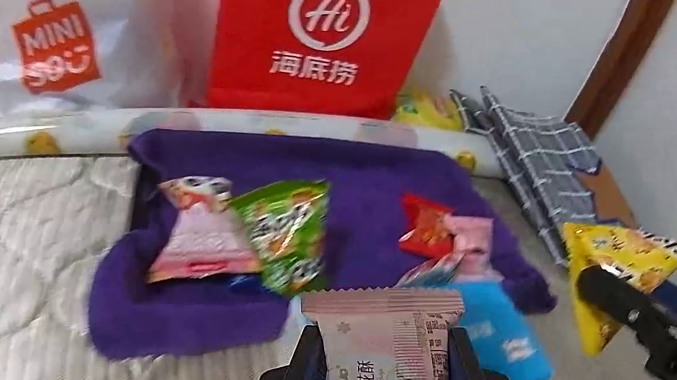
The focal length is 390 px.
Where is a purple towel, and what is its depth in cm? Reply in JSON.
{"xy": [137, 317], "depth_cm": 18.8}
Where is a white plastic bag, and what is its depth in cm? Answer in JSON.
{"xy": [87, 38], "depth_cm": 24.5}
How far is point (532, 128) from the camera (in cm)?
59.4
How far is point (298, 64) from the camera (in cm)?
39.1
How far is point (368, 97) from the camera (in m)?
0.446
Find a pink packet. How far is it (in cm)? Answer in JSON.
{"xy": [208, 243], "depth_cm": 24.0}
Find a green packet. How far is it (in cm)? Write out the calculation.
Pixel: (282, 216)
Endpoints: (279, 181), (279, 293)
Size in the image = 293 - 181 = 112 px
Physical size: about 7.2 cm
Distance from the camera = focal length * physical size / size in the image = 390 * 7.2 / 112 = 25.1 cm
